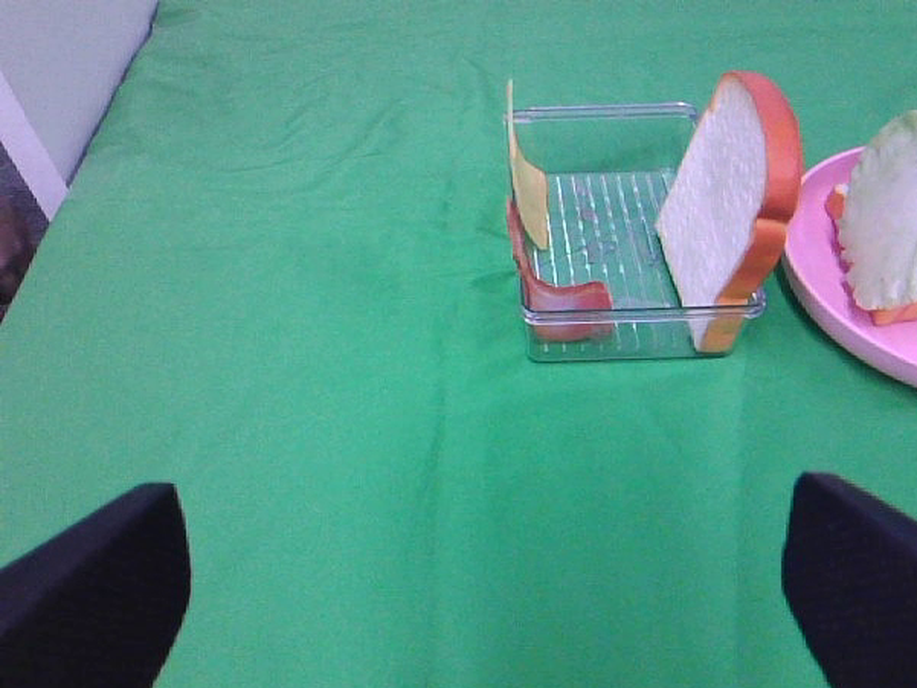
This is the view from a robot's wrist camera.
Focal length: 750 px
Of the two upright gridlines in a rule-of-thirds overlay, which one, left or right, is more distant from the bread slice at (x=734, y=194)?
Answer: left
Relative to the bread slice at (x=734, y=194), is a leftward gripper move in the camera view a move away from or toward it?
Answer: away from
